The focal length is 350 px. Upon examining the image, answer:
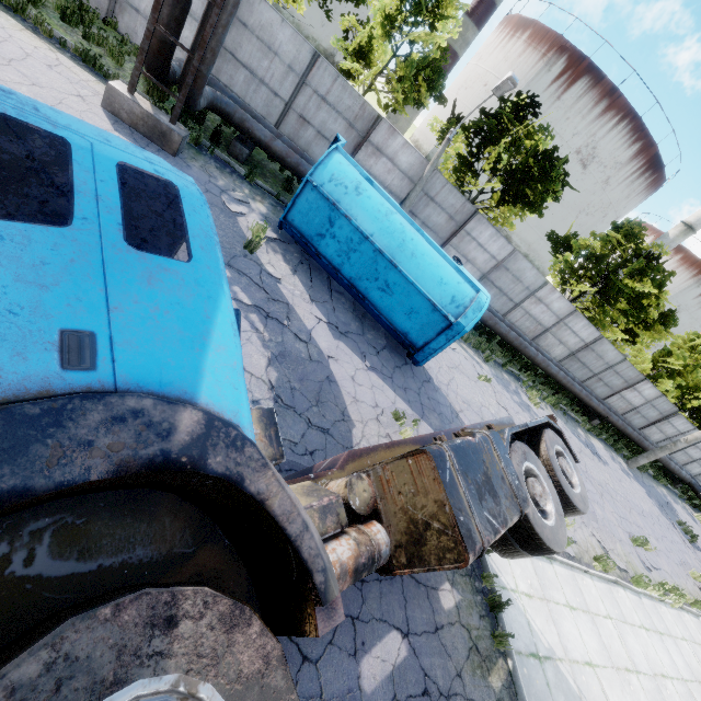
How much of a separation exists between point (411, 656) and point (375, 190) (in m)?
9.47

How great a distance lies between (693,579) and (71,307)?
78.3 feet

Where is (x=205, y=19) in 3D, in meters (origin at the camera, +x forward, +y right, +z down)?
(7.89, -3.27, -7.46)

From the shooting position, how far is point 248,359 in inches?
249

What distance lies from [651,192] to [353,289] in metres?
104

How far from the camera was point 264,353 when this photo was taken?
6.71 metres

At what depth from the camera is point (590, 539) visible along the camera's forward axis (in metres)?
11.1

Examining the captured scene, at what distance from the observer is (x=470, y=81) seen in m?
79.1

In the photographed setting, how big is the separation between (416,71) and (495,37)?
87519 mm

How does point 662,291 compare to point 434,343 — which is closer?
point 434,343

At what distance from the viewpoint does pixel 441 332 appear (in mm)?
9211

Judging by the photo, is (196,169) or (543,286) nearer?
(196,169)

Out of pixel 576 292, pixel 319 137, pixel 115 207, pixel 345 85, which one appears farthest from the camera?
pixel 576 292

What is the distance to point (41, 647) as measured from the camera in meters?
1.04

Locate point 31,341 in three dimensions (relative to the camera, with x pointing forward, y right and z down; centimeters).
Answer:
(129, -118, -3)

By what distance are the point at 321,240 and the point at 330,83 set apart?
24.1 feet

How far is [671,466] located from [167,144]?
113 feet

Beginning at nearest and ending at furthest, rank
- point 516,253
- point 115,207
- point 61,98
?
point 115,207 → point 61,98 → point 516,253

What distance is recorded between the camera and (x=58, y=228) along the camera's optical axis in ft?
5.08

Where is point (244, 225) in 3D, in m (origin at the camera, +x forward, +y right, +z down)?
(9.23, -2.78, -3.30)

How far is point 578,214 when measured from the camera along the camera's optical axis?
77.8m

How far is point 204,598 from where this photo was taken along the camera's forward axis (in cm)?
137

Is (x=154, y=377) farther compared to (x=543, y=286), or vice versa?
(x=543, y=286)
